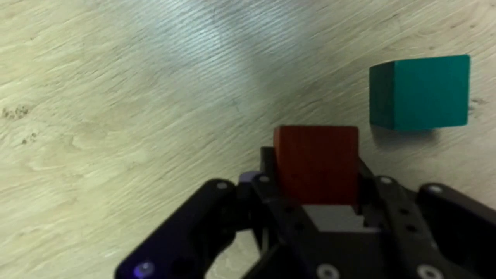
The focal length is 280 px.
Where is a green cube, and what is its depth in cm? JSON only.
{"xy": [419, 86], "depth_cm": 19.8}
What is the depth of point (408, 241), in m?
0.082
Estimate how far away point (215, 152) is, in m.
0.260
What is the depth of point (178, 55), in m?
0.248
